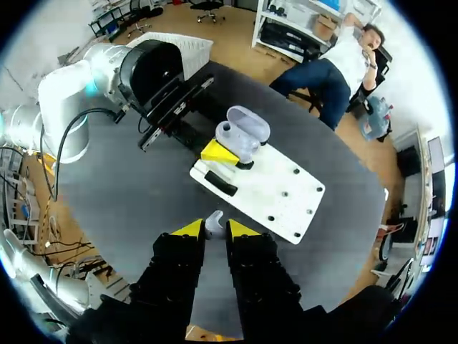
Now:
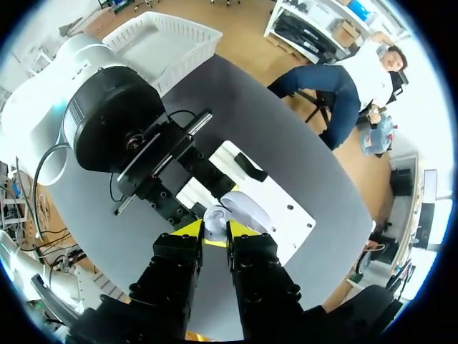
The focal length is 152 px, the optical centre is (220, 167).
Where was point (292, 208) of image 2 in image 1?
[298, 172]
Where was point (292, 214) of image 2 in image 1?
[299, 178]
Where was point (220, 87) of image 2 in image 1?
[217, 84]
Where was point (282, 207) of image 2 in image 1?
[288, 172]
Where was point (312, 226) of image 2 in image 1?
[322, 189]
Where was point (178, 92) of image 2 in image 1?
hidden
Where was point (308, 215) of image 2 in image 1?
[316, 179]
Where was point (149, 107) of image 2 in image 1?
[174, 62]
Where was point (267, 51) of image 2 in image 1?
[257, 61]
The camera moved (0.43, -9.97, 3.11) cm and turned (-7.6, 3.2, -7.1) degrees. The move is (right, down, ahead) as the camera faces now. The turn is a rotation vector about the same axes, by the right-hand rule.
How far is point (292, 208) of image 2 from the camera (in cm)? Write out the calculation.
Same point in image 1: (298, 172)
Lens distortion: too large to triangulate
Depth by eye: about 29.7 cm
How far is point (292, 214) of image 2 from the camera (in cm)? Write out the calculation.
Same point in image 1: (299, 178)
Lens distortion: too large to triangulate
Depth by eye: about 30.1 cm
